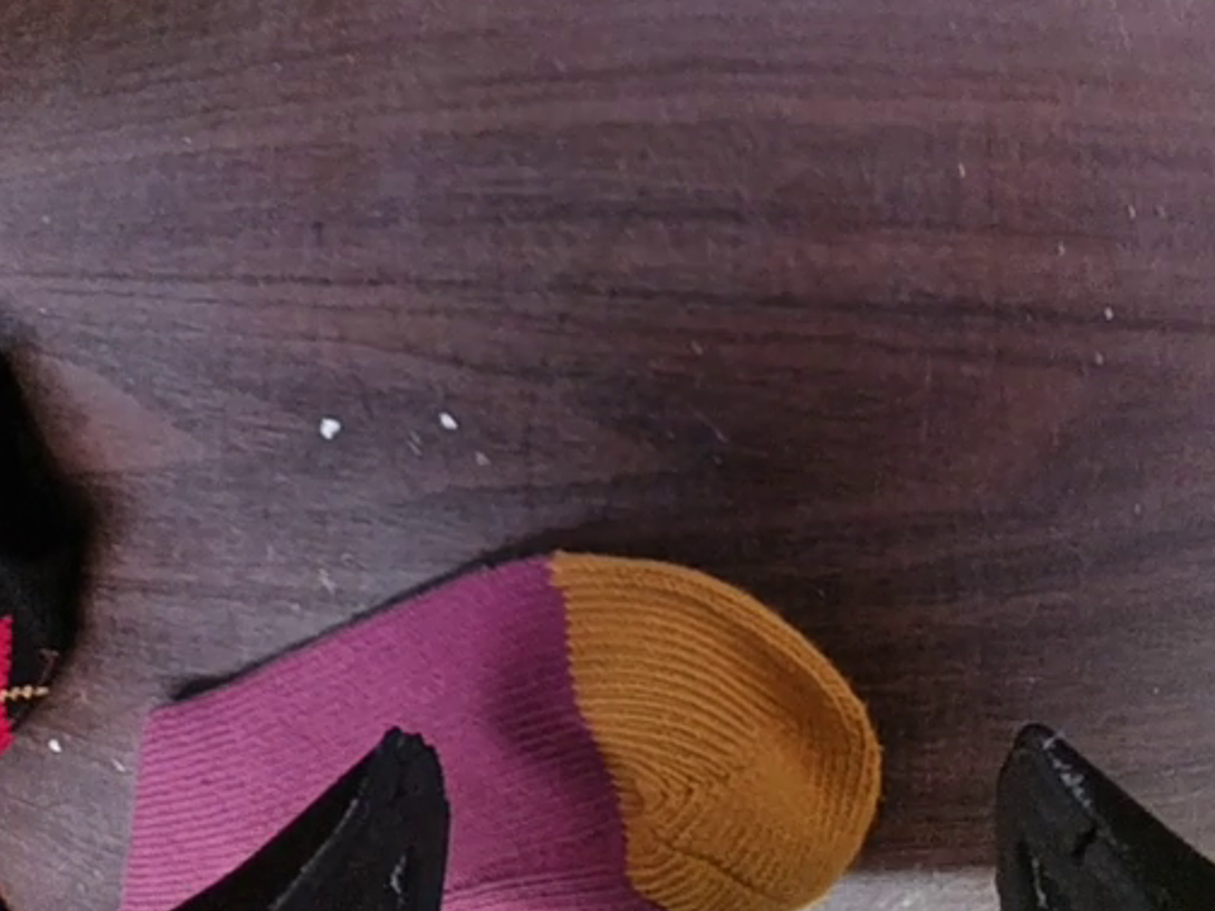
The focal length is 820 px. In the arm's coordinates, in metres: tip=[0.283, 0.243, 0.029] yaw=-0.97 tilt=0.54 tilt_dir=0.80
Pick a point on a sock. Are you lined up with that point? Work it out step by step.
Sock: pixel (661, 760)
Where the gripper would land: (730, 737)
Error right in the image ~ -0.010 m
Error up in the image ~ -0.004 m
Image right, in the arm's axes = (cos(yaw), sin(yaw)) = (cos(-0.97), sin(-0.97)) = (0.565, -0.825)
Image up, in the arm's axes = (-sin(yaw), cos(yaw)) = (0.825, 0.565)
Move = error right * image right + error up * image up = -0.010 * (0.565, -0.825) + (-0.004) * (0.825, 0.565) = (-0.009, 0.006) m
Target = tip + move = (0.283, 0.243) + (-0.009, 0.006) = (0.274, 0.249) m
Distance to move = sqrt((-0.009)**2 + 0.006**2) = 0.011 m
Lined up (within 0.02 m)? 0.011 < 0.02, so yes
